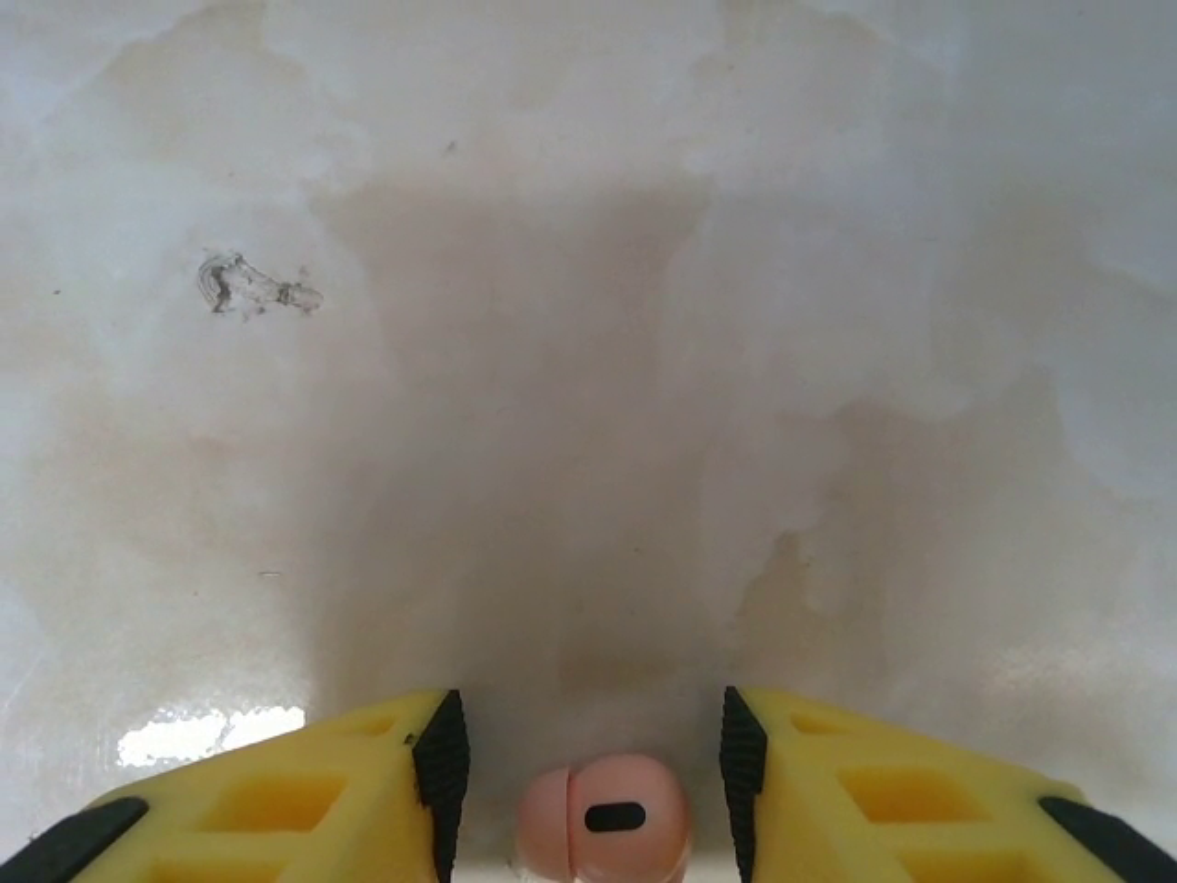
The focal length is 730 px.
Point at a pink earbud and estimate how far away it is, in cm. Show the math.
Pixel: (607, 823)
Edge pixels: (519, 818), (688, 818)
Span in pixels = 688 - 519 = 169 px
Physical span ≈ 2.1 cm
Distance from the camera = focal length * physical span / span in pixels = 730 * 2.1 / 169 = 9.1 cm
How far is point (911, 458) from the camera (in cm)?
9.1
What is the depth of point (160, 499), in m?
0.087
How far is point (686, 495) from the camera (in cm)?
9.0
